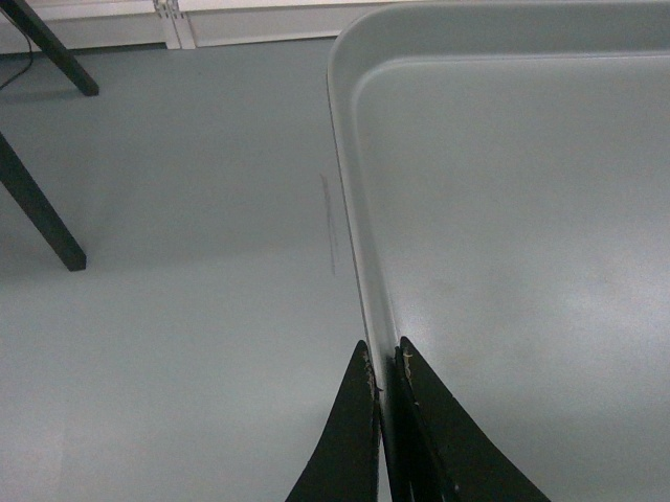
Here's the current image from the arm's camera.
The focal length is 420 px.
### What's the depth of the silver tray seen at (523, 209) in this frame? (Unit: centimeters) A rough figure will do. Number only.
12

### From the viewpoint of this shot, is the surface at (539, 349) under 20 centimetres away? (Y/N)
Y.

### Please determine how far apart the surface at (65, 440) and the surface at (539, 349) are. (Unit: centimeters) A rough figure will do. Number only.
101

